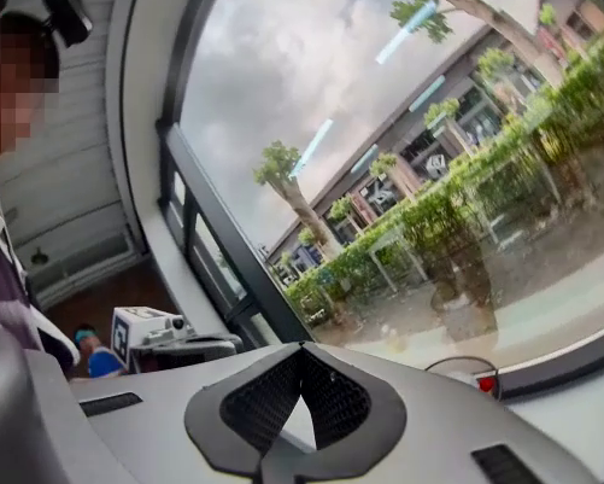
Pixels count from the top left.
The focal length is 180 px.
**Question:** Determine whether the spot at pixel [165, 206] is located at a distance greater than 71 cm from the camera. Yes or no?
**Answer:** yes

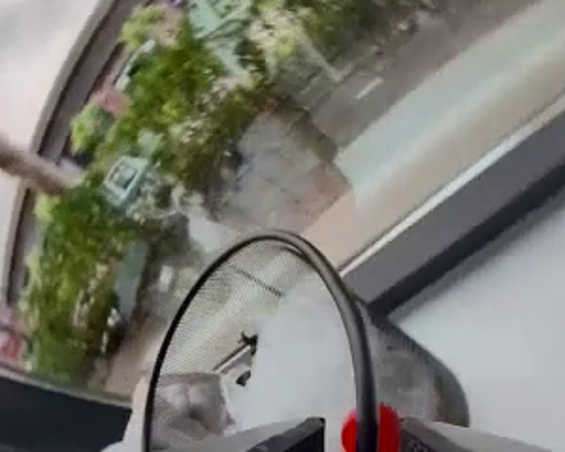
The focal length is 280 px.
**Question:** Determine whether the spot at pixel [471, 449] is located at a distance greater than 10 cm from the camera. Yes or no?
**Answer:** no

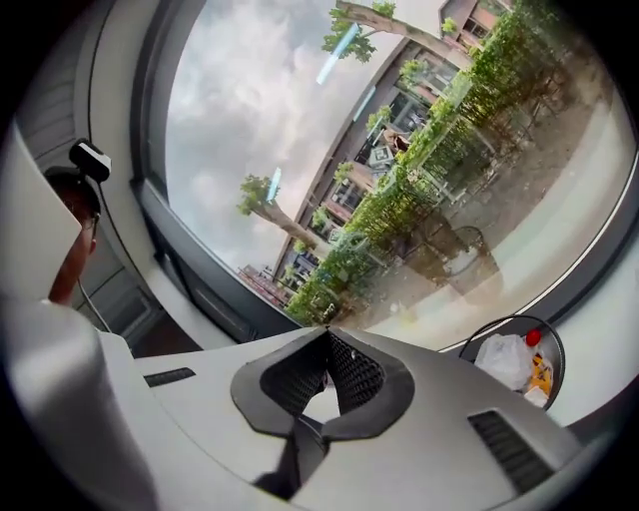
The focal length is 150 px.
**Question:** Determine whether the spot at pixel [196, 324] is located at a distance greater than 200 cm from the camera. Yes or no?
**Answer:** no

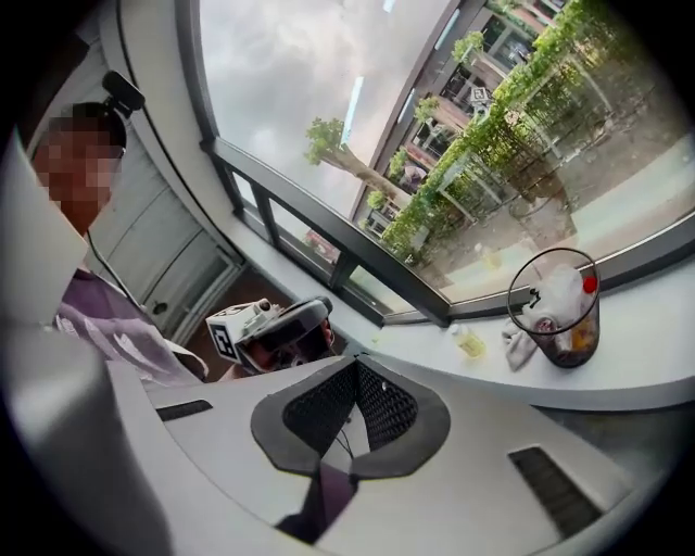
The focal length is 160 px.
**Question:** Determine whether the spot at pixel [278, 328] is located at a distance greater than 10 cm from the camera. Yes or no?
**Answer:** yes

